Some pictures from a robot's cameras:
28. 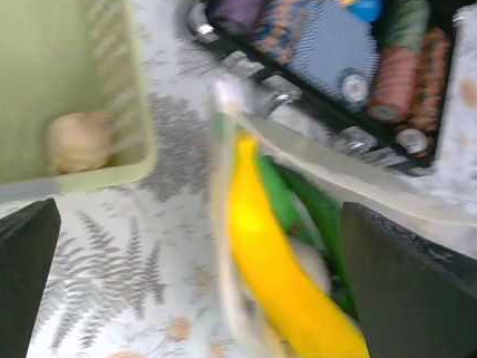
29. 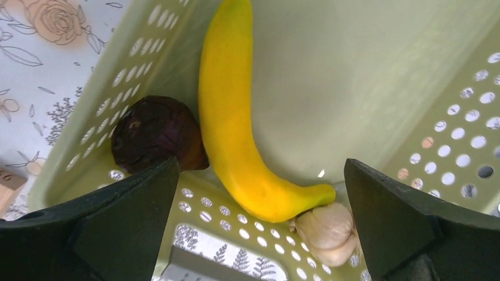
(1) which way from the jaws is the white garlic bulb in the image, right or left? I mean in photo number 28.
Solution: left
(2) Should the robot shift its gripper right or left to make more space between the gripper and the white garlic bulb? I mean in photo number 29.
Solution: left
